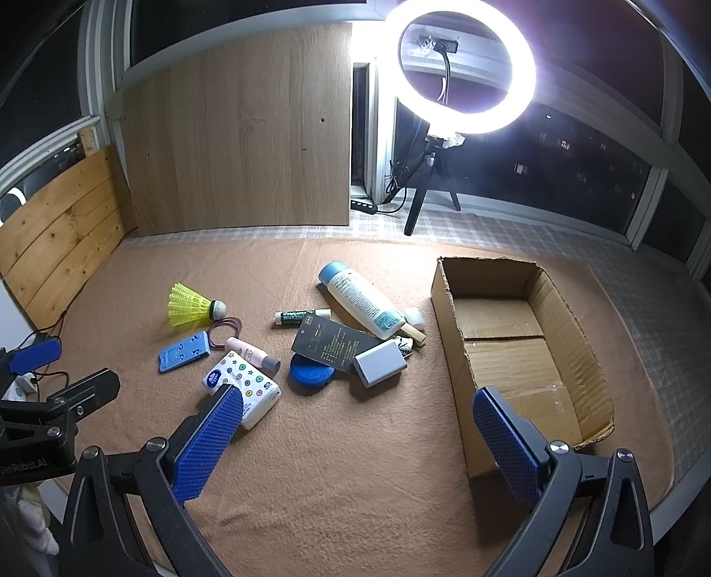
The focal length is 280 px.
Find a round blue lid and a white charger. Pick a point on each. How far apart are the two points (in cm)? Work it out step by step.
Round blue lid: at (311, 377), depth ≈ 26.9 cm
White charger: at (380, 362), depth ≈ 26.9 cm
Gap in the image plane ≈ 7.1 cm
Depth gap = 26.9 - 26.9 = 0.0 cm
Total distance = sqrt(gap in the image plane^2 + depth gap^2) = sqrt(7.1^2 + 0.0^2) = 7.1 cm
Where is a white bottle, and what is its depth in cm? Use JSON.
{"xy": [362, 300], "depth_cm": 32.6}
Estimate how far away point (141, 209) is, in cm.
47.7
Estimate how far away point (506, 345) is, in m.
0.307
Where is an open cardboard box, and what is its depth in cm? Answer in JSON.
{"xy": [578, 337], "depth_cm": 25.0}
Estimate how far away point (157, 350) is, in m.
0.299
